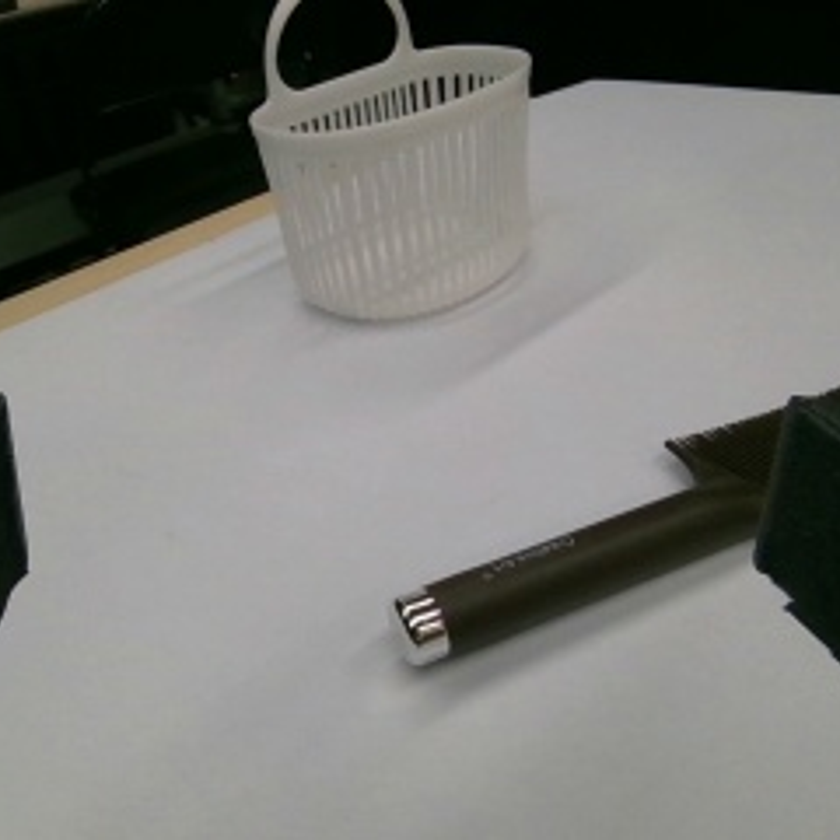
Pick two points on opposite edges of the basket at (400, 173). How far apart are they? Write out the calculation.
Actual span ≈ 12.1 cm
Edge pixels: (264, 161), (526, 161)
Apparent span = 526 - 264 = 262 px
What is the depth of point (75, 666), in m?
0.22
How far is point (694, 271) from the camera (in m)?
0.36
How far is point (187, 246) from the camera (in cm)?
54.9
